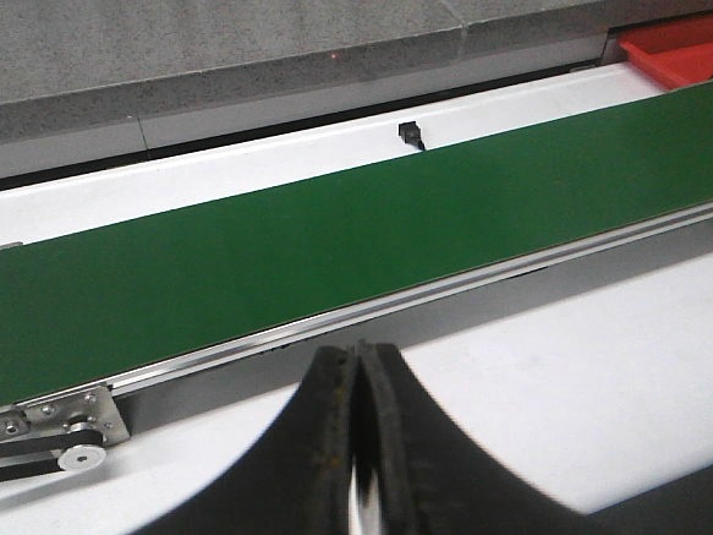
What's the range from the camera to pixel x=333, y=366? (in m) Around 0.109 meters.
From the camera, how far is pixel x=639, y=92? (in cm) Roughly 73.9 centimeters from the viewpoint.
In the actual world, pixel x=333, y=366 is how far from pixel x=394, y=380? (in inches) Roughly 0.5 inches in a straight line.
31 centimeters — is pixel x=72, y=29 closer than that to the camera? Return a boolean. False
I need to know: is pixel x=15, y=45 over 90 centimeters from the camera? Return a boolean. False
